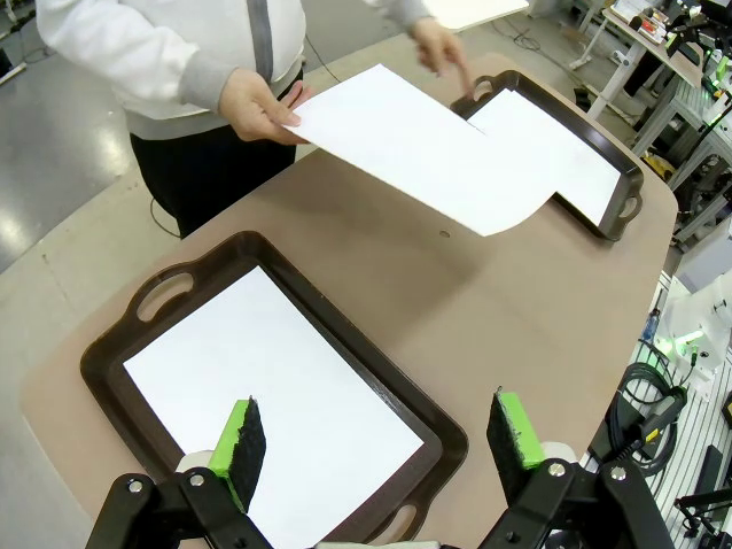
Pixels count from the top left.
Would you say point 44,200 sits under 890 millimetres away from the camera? Nope
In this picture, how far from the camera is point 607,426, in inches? About 25.3 inches
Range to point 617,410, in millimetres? About 651 millimetres
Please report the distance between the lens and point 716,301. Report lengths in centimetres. About 63.7 centimetres
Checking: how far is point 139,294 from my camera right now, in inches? About 17.6 inches
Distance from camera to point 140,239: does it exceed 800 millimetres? Yep
